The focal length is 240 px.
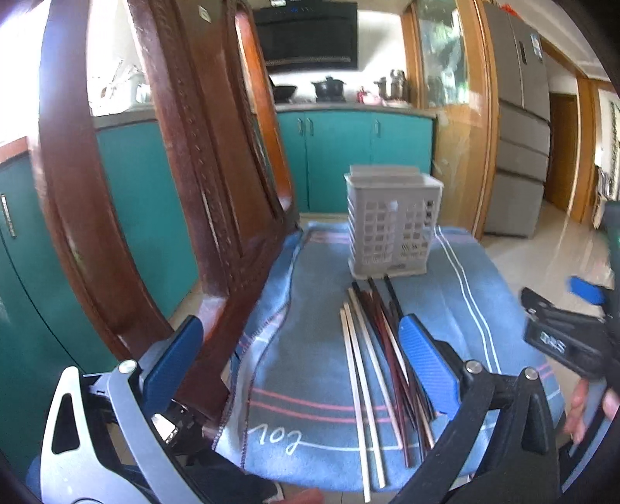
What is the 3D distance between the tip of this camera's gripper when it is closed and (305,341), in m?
0.17

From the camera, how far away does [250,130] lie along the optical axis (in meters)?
0.29

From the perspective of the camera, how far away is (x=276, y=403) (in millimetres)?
206

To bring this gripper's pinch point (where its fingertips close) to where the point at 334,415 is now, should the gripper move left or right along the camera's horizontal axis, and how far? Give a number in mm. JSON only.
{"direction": "right", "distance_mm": 35}

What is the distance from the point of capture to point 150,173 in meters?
0.68

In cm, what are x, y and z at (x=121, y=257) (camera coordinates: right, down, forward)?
(-10.3, 0.4, 11.0)

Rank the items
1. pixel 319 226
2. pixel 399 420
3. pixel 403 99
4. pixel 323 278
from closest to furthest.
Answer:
pixel 399 420
pixel 323 278
pixel 319 226
pixel 403 99

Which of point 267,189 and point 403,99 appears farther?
point 403,99

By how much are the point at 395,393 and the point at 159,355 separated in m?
0.23

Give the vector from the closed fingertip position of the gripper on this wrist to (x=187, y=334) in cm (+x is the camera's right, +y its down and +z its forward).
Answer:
(-4.8, 0.2, -4.0)

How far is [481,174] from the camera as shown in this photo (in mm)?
836

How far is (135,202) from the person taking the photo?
0.65 m

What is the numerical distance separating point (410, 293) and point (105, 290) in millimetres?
375

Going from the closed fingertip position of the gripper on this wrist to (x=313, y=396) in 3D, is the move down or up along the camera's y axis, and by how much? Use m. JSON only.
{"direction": "down", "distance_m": 0.117}

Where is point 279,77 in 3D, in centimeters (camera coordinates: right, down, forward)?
(-16.2, -143.0, 158.9)

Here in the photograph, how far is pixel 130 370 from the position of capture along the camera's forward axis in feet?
0.20

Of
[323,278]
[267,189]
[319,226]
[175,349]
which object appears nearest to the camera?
[175,349]

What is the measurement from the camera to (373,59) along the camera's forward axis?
1.44 metres

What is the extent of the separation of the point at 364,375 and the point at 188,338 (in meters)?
0.21

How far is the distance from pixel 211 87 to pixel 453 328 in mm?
426

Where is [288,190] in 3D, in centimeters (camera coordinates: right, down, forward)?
(-2.1, -11.4, 44.6)

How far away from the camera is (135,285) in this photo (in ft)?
0.39

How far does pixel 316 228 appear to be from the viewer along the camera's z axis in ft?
1.71

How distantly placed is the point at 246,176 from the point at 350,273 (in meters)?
0.23

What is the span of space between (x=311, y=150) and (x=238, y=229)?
4.444 ft

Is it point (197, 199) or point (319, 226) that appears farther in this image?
point (319, 226)

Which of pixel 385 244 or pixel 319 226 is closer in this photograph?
pixel 385 244
